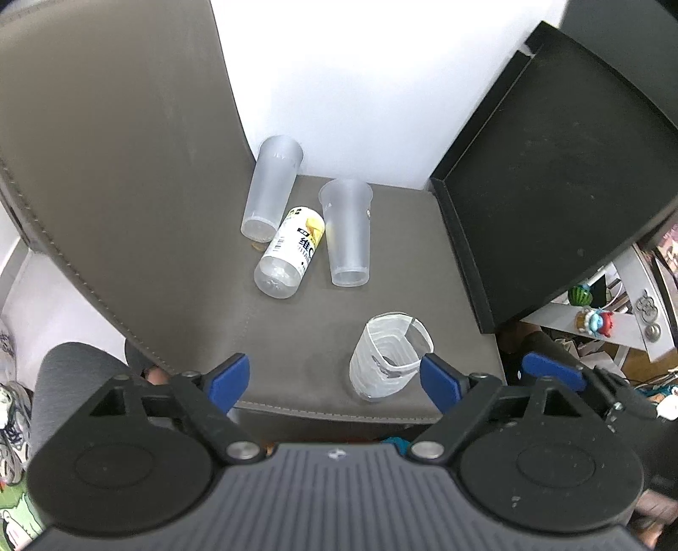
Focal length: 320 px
What's the distance from my viewpoint to the black tray-like panel at [551, 191]? A rough figure will do.

14 inches.

If you stretched a string from pixel [530, 320] straight to the frosted tall cup at [271, 193], how long would it be? A rough figure will do.

18 inches.

For this photo, is the frosted tall cup at [271, 193] or the grey chair seat at [297, 339] closer to the camera?

The grey chair seat.

In three-dimensional space, how far apart are the grey chair seat at [297, 339] and the black tray-like panel at [551, 191]? A rough figure will do.

16 inches.

Which sits further from the lens, pixel [530, 320] or pixel [439, 203]?

Pixel [439, 203].

From this vantage point, how far off is pixel [454, 107]? A rough figure will do.

19 inches.

26 inches: is pixel [161, 285] farther than that from the camera?

No.

